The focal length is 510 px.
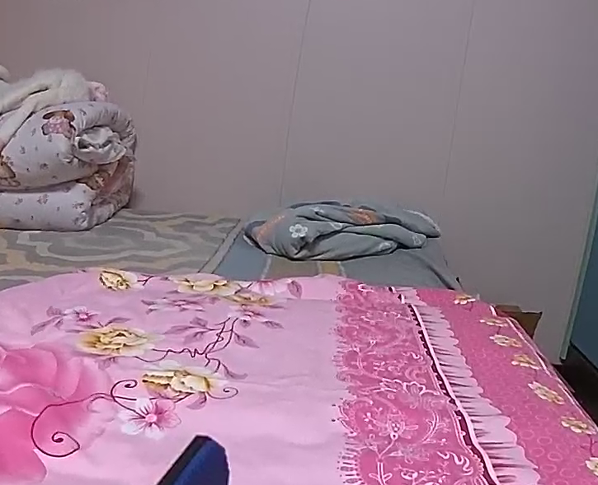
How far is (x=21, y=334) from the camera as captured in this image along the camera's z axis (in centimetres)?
61.0

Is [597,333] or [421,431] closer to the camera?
[421,431]

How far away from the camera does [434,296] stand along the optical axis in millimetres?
999

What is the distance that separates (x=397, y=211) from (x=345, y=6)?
804mm

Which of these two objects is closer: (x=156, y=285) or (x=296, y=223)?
(x=156, y=285)

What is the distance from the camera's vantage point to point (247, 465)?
0.408 meters

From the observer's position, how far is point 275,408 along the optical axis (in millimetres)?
499

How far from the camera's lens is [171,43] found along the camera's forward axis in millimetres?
1840

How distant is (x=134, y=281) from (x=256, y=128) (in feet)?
3.602

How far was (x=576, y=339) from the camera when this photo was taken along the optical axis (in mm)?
1772

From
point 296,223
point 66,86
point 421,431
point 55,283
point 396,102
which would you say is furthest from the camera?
point 396,102

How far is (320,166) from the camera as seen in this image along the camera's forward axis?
1.861 metres

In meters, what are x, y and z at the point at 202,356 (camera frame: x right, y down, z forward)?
(-0.125, 0.138, 0.619)

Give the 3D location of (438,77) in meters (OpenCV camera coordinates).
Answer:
(0.483, -0.615, 1.745)

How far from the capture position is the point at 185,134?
74.85 inches

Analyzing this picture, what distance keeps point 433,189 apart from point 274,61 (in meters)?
0.769

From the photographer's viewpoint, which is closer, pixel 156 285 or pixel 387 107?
pixel 156 285

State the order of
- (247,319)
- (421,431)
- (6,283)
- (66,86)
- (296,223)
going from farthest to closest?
(66,86) → (296,223) → (6,283) → (247,319) → (421,431)

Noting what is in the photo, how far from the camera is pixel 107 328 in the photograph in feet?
2.187

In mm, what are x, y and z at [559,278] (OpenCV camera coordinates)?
(1023, 133, 1810)

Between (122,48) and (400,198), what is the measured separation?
127.5cm

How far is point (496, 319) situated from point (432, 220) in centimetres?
101.9

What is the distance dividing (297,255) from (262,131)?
71.4 cm
